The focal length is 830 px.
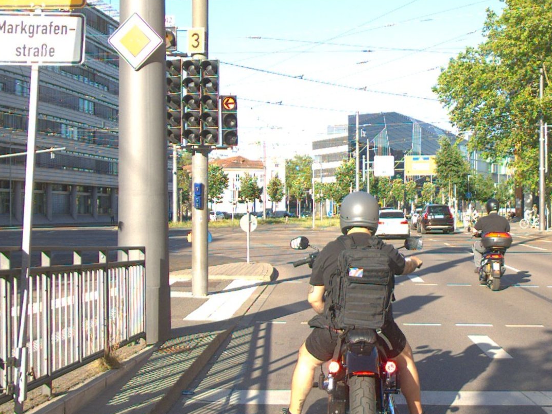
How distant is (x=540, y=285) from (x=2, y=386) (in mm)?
13689

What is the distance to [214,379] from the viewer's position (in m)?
7.54

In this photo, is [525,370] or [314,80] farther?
[314,80]

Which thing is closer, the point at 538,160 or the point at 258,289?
the point at 258,289

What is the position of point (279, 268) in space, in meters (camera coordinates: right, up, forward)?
(0.10, -1.43, 20.35)

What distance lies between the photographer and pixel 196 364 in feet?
25.1

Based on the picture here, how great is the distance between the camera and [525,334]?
32.5ft

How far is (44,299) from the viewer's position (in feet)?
43.7

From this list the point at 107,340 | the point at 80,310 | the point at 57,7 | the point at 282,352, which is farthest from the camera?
the point at 282,352

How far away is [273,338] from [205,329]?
0.86 meters

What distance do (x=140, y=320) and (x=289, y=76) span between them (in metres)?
19.2

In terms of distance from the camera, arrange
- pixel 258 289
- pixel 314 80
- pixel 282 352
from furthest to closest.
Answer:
pixel 314 80 → pixel 258 289 → pixel 282 352

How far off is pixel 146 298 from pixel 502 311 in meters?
5.97

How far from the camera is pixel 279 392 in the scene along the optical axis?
14274mm

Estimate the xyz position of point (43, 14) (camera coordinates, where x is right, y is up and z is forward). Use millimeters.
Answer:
(-1459, 1161, 5405)

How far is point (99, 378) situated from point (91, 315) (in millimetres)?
465

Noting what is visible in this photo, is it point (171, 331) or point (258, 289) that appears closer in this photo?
point (171, 331)

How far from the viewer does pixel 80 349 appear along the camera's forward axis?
6.10 metres

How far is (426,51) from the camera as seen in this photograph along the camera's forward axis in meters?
23.4

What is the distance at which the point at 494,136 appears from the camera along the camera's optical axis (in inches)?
2669

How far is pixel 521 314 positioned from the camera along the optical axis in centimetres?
1194

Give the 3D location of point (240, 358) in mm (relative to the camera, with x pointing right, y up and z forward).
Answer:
(-356, -1481, 8588)

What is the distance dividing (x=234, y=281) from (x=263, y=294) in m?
2.25
